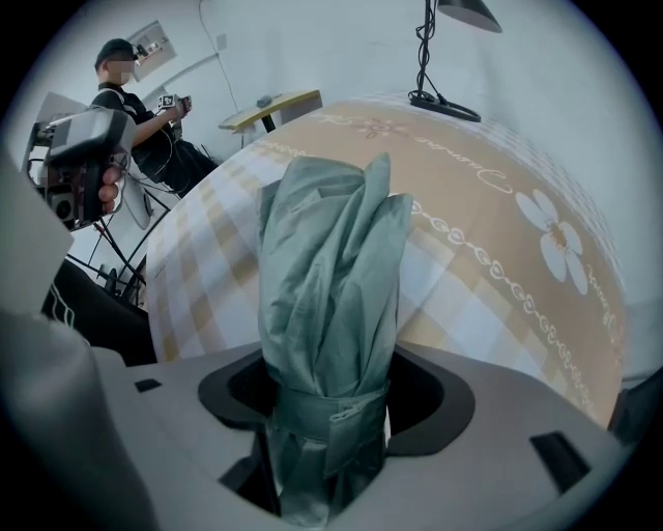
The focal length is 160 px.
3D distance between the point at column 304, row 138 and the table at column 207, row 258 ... 0.226 metres
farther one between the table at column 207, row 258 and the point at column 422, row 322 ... The table at column 207, row 258
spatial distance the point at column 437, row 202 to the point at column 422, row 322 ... 0.122 metres
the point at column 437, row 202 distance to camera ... 0.140 metres
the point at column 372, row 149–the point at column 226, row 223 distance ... 0.209 metres
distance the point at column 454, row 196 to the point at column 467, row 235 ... 0.051 metres
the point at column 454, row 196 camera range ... 0.140 metres
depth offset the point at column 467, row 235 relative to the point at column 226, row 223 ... -0.043 metres
